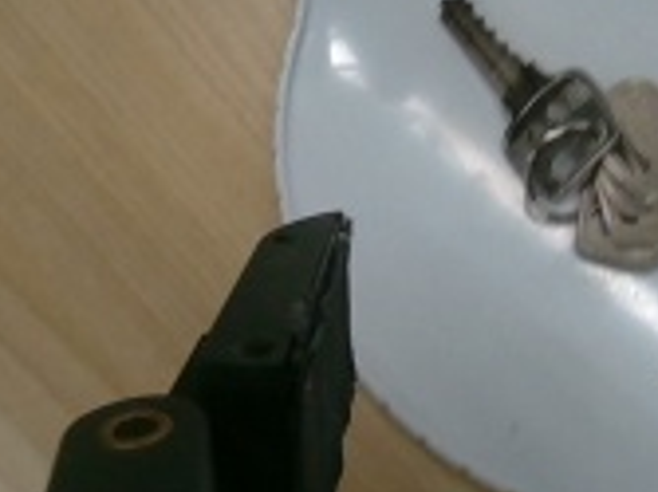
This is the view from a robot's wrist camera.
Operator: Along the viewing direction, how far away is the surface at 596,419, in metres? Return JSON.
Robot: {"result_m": 0.163}
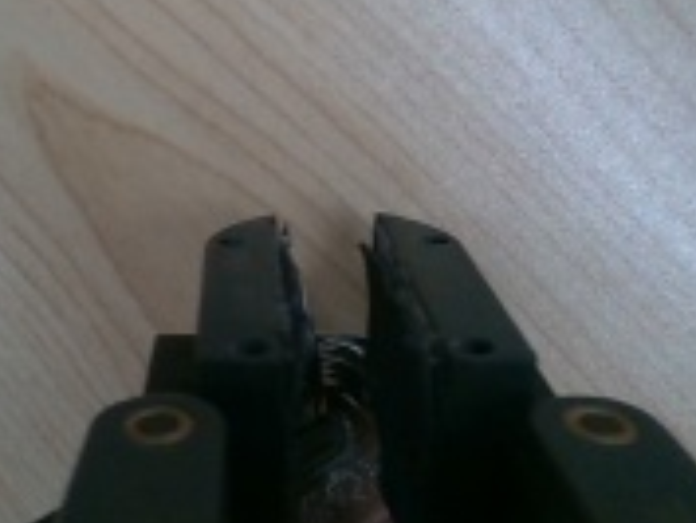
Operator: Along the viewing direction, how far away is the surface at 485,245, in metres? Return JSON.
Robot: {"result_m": 0.118}
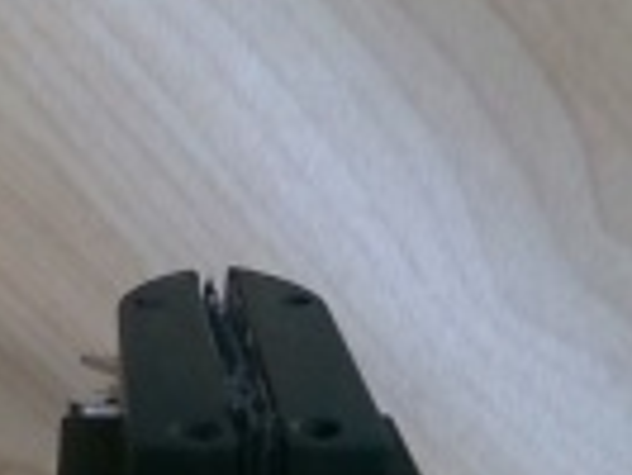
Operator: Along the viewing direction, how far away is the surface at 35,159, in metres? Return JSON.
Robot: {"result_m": 0.195}
